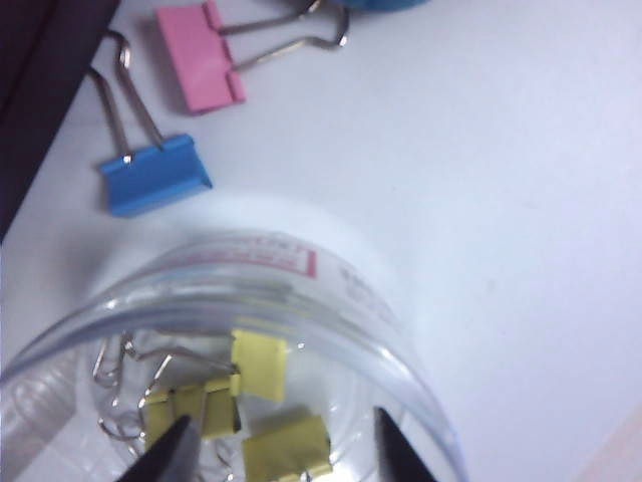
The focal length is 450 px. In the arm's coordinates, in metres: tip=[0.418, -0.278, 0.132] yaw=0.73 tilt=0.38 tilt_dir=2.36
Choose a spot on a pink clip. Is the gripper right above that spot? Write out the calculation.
Pink clip: at (206, 57)
Where the gripper would land: (301, 352)
Gap right in the picture ≈ -0.024 m
Gap up in the picture ≈ 0.080 m
Picture right, in the arm's axes = (cos(yaw), sin(yaw)) = (cos(0.73), sin(0.73)) = (0.745, 0.667)
Picture up, in the arm's axes = (-sin(yaw), cos(yaw)) = (-0.667, 0.745)
Move = gap right * picture right + gap up * picture up = -0.024 * (0.745, 0.667) + 0.080 * (-0.667, 0.745) = (-0.071, 0.044) m
Goal = tip + move = (0.418, -0.278) + (-0.071, 0.044) = (0.347, -0.234) m
Distance to move = sqrt((-0.071)^2 + 0.044^2) = 0.084 m
Lined up (within 0.02 m)? 0.084 >= 0.02, so no
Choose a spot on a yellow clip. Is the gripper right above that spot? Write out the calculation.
Yellow clip: at (288, 449)
Where the gripper would land: (301, 352)
Gap right in the picture ≈ -0.003 m
Gap up in the picture ≈ -0.028 m
Picture right, in the arm's axes = (cos(yaw), sin(yaw)) = (cos(0.73), sin(0.73)) = (0.745, 0.667)
Picture up, in the arm's axes = (-sin(yaw), cos(yaw)) = (-0.667, 0.745)
Move = gap right * picture right + gap up * picture up = -0.003 * (0.745, 0.667) + (-0.028) * (-0.667, 0.745) = (0.016, -0.023) m
Goal = tip + move = (0.418, -0.278) + (0.016, -0.023) = (0.434, -0.301) m
Distance to move = sqrt(0.016^2 + (-0.023)^2) = 0.028 m
Lined up (within 0.02 m)? 0.028 >= 0.02, so no
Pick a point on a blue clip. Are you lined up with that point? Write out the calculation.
Blue clip: at (156, 176)
Where the gripper would land: (301, 352)
Gap right in the picture ≈ -0.038 m
Gap up in the picture ≈ 0.051 m
Picture right, in the arm's axes = (cos(yaw), sin(yaw)) = (cos(0.73), sin(0.73)) = (0.745, 0.667)
Picture up, in the arm's axes = (-sin(yaw), cos(yaw)) = (-0.667, 0.745)
Move = gap right * picture right + gap up * picture up = -0.038 * (0.745, 0.667) + 0.051 * (-0.667, 0.745) = (-0.062, 0.013) m
Goal = tip + move = (0.418, -0.278) + (-0.062, 0.013) = (0.356, -0.265) m
Distance to move = sqrt((-0.062)^2 + 0.013^2) = 0.063 m
Lined up (within 0.02 m)? 0.063 >= 0.02, so no
